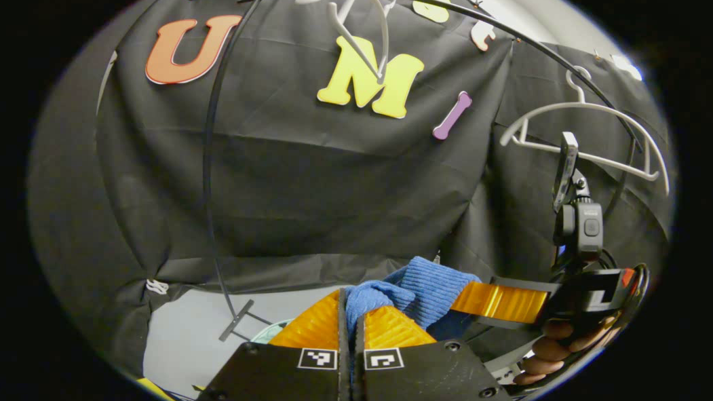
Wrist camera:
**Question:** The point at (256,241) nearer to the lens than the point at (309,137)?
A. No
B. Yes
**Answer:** A. No

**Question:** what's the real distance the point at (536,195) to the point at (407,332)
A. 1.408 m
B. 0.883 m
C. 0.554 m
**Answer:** B. 0.883 m

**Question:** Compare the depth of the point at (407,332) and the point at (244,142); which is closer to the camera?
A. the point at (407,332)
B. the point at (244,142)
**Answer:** A. the point at (407,332)

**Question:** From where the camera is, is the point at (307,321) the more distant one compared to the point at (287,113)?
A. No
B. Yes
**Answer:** A. No

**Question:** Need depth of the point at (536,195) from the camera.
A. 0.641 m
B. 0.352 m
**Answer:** A. 0.641 m

